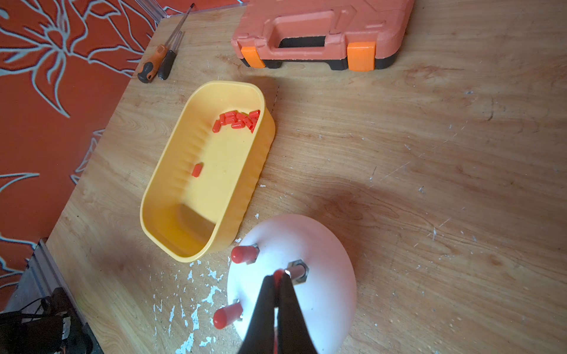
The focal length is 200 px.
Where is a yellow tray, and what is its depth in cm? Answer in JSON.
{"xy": [192, 210], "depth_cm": 35.2}
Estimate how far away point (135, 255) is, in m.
0.384
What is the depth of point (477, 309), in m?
0.180
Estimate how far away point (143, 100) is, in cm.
54.6
